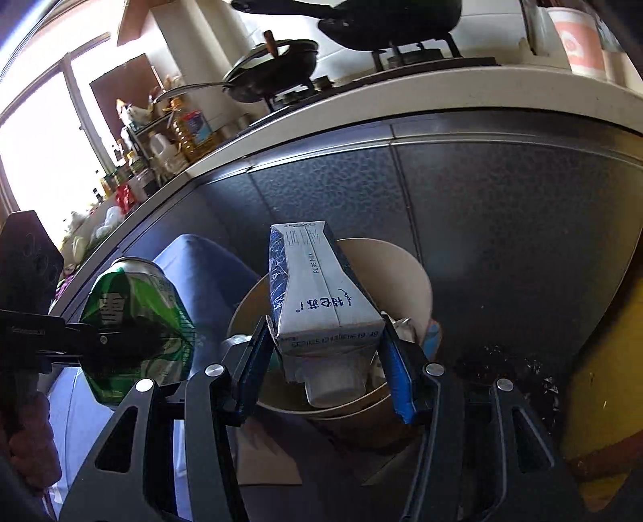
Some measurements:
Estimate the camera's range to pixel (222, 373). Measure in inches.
2.9 inches, roughly.
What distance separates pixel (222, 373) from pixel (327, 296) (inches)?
I'd say 2.3 inches.
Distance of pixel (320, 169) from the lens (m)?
Around 0.416 meters.
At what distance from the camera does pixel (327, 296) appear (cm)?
It's roughly 11.3 centimeters from the lens.
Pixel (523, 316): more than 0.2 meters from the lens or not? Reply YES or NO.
YES
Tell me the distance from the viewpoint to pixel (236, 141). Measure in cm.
Maybe 47.4 centimeters.
